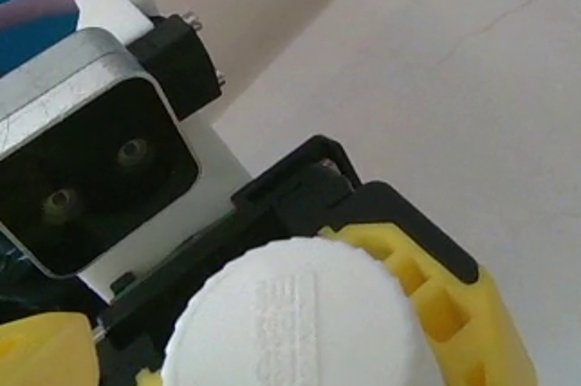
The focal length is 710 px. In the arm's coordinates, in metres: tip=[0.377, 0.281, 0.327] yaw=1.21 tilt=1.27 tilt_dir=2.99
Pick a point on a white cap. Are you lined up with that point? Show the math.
White cap: at (302, 376)
Where the gripper would land, going straight down: (377, 367)
Offset right in the image ≈ -0.009 m
Offset up in the image ≈ 0.000 m
Image right, in the arm's axes = (cos(yaw), sin(yaw)) = (cos(1.21), sin(1.21)) = (0.353, 0.936)
Image up, in the arm's axes = (-sin(yaw), cos(yaw)) = (-0.936, 0.353)
Move = offset right · image right + offset up · image up = -0.009 · (0.353, 0.936) + 0.000 · (-0.936, 0.353) = (-0.003, -0.008) m
Target = tip + move = (0.377, 0.281) + (-0.003, -0.008) = (0.374, 0.273) m
Distance to move = √((-0.003)² + (-0.008)²) = 0.009 m
Lined up (within 0.02 m)? 0.009 < 0.02, so yes
